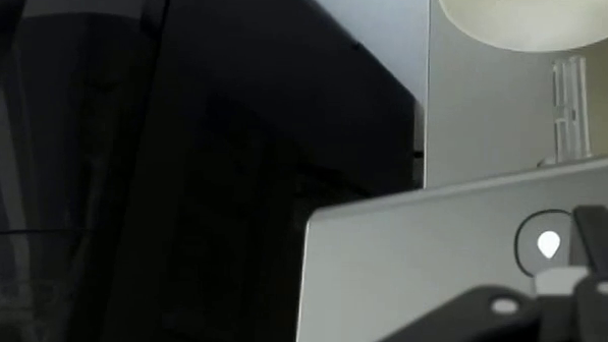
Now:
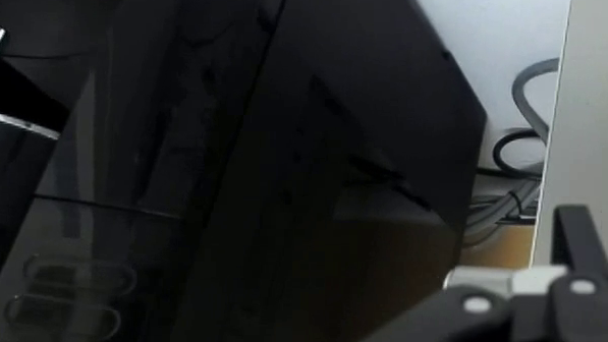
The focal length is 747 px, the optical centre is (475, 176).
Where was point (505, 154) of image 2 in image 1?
hidden
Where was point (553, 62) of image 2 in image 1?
hidden
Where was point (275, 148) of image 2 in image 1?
[180, 154]
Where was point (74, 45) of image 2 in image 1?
out of view
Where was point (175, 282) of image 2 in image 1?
[96, 288]
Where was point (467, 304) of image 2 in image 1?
on the gripper
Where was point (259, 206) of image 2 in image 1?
[173, 210]
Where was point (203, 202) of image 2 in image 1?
[112, 212]
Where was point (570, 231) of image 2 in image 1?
on the gripper
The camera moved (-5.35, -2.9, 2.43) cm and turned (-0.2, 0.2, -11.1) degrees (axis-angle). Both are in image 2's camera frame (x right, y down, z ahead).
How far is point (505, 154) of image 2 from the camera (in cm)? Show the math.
In image 1: hidden, so can't triangulate
Depth: about 66.5 cm
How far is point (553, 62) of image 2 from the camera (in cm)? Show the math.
In image 1: hidden, so can't triangulate
Depth: about 56.5 cm
